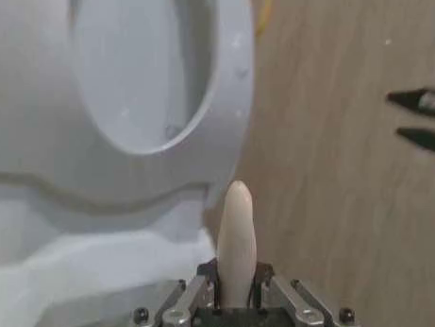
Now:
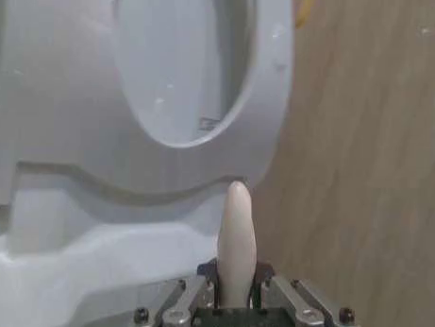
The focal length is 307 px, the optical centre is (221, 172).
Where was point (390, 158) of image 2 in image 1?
[352, 160]
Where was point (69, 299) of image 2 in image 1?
[29, 311]
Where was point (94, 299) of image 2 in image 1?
[57, 310]
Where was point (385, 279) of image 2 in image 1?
[352, 276]
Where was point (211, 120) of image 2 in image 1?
[175, 126]
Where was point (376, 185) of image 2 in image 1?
[340, 187]
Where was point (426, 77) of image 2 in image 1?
[382, 83]
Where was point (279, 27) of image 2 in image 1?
[240, 36]
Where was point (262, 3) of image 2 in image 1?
[222, 13]
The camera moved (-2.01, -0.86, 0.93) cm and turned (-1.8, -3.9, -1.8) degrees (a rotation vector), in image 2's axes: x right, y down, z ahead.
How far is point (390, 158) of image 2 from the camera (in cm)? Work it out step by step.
Same point in image 1: (352, 160)
Lens distortion: small
With the camera's turn undone = (352, 160) rotated by (1.8, 3.9, 1.8) degrees = (378, 154)
Parallax in x = 378 − 390 = -12 px
Pixels from centre = 378 − 221 = 157 px
Depth = (focal length × move right − pixels from centre × move ahead) ÷ parallax = (307 × (-2.01) − 157 × 0.93) ÷ (-12) = (-617.07 − 146.01) ÷ (-12) = -763.08 ÷ (-12) = 63.6 cm
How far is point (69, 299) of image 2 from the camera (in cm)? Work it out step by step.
Same point in image 1: (29, 311)
Lens distortion: small, but non-square pixels can throw off triangulation
Estimated depth ≈ 33.7 cm
